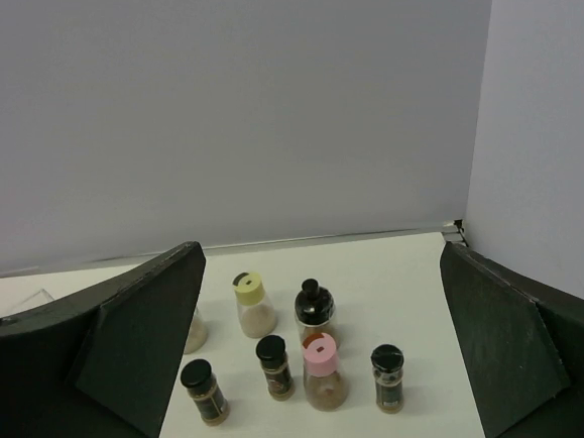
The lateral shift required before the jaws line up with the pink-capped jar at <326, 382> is 0.9 cm right.
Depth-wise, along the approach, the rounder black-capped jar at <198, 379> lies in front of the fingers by 6.9 cm.
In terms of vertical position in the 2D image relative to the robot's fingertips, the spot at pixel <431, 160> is further up.
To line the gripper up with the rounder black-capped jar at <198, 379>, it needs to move 15.5 cm left.
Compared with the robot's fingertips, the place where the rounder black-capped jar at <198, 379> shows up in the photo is lower.
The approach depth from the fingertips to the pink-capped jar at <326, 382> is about 7.6 cm.
